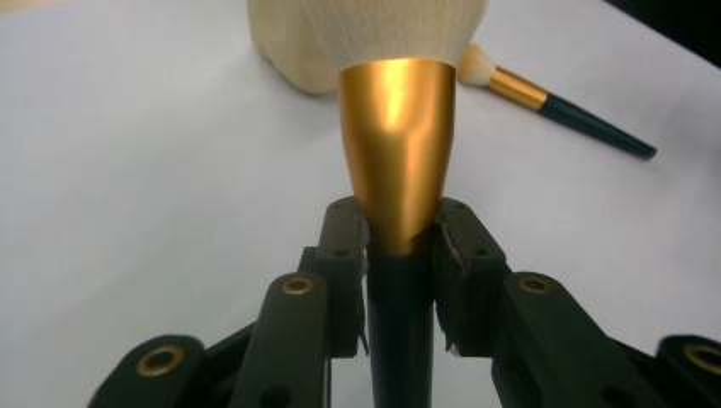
What's the depth of the surface at (96,157) in this frame? Spell it out. -> eight inches
Is the separation between the large brush near (398,153) and the camera under 1 inch? -> no
Depth of the surface at (471,114) from the viewer? Spell it out. -> eleven inches
How far off is the surface at (213,75) from whoever took this picture? Spell it out. -> ten inches
